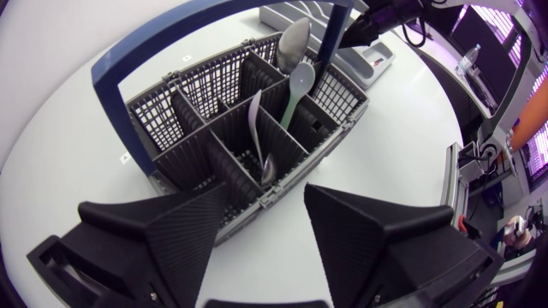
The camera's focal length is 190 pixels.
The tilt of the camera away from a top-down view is 27 deg.
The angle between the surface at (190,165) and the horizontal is 84 deg.
